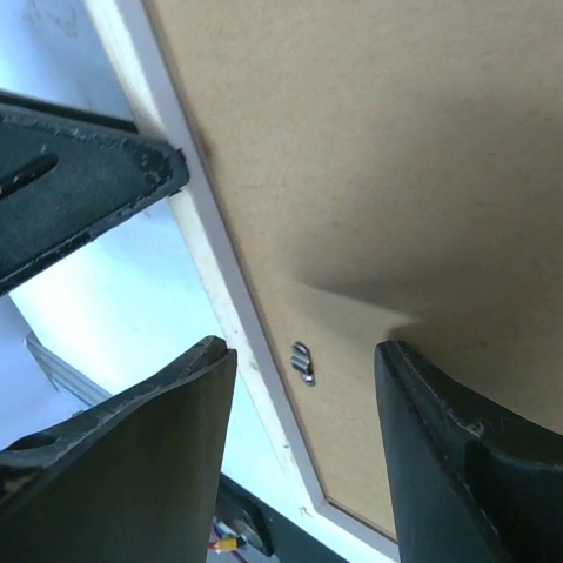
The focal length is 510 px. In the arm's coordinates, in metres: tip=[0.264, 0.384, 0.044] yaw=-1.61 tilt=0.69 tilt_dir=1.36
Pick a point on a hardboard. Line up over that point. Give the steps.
Hardboard: at (513, 171)
Spot straight below the gripper: (339, 309)
Gap right in the image ≈ 0.038 m
Gap up in the image ≈ 0.064 m
Image right, in the arm's axes = (cos(yaw), sin(yaw)) = (cos(-1.61), sin(-1.61)) = (-0.039, -0.999)
Image up, in the arm's axes = (-sin(yaw), cos(yaw)) = (0.999, -0.039)
Move = gap right * image right + gap up * image up = 0.038 * (-0.039, -0.999) + 0.064 * (0.999, -0.039) = (0.062, -0.040) m
New position = tip + move = (0.264, 0.384) + (0.062, -0.040) = (0.326, 0.344) m
Distance to move = sqrt(0.062^2 + (-0.040)^2) = 0.074 m
Lined up before moving (within 0.02 m)? 0.074 >= 0.02, so no
